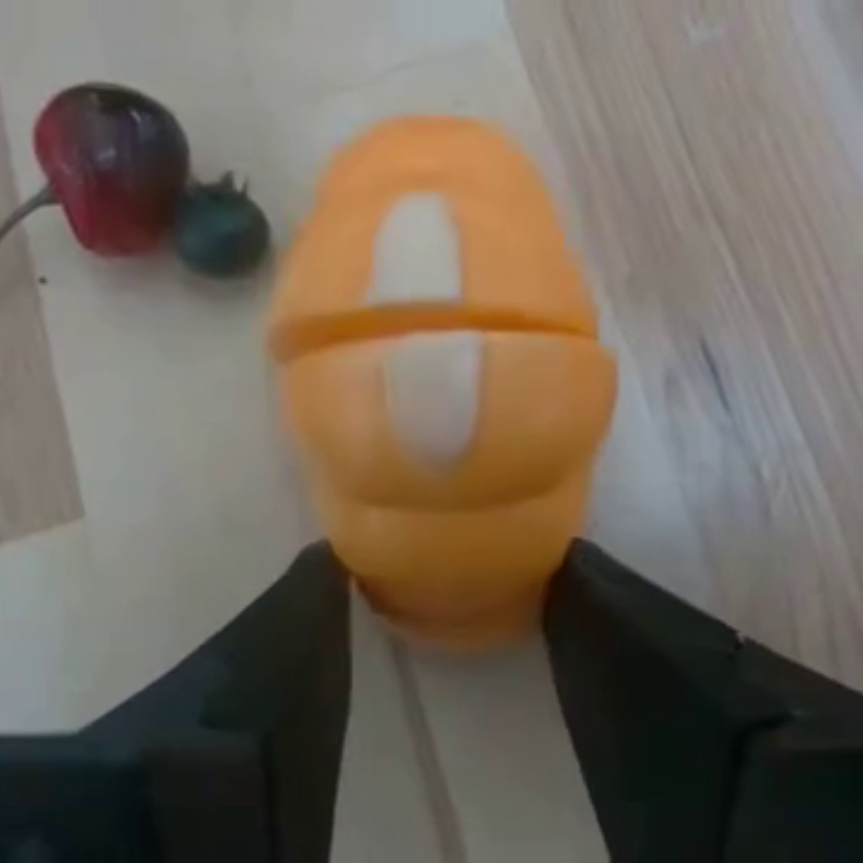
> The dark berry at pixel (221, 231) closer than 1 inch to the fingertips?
no
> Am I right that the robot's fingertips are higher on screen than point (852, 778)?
yes
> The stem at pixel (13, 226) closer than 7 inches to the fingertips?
yes
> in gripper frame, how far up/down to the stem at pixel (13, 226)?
up: 1.7 inches
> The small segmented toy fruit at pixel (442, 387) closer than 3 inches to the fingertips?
yes
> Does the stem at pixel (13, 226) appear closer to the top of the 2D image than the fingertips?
yes
